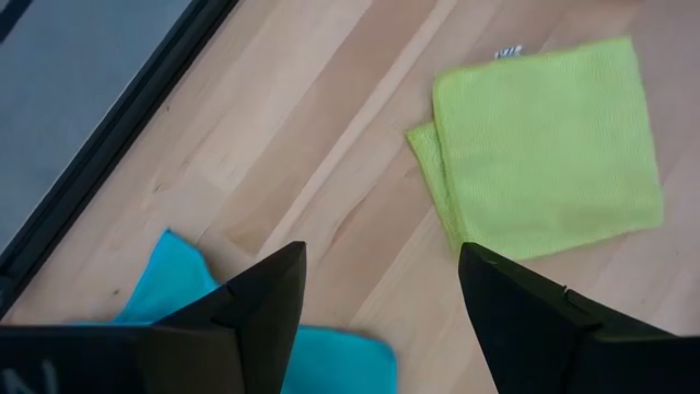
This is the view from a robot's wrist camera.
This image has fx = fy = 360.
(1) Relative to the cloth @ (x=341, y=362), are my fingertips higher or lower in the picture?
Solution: higher
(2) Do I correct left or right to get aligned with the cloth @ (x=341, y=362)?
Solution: left
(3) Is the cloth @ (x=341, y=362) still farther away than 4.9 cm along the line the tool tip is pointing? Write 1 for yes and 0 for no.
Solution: 1
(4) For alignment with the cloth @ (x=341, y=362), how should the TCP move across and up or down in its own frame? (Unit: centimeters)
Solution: 1.9 cm left; 15.8 cm down
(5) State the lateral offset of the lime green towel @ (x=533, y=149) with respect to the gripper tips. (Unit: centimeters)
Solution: 13.6 cm right
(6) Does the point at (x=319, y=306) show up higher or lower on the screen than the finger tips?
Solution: lower
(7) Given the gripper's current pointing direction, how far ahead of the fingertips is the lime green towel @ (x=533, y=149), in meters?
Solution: 0.189 m
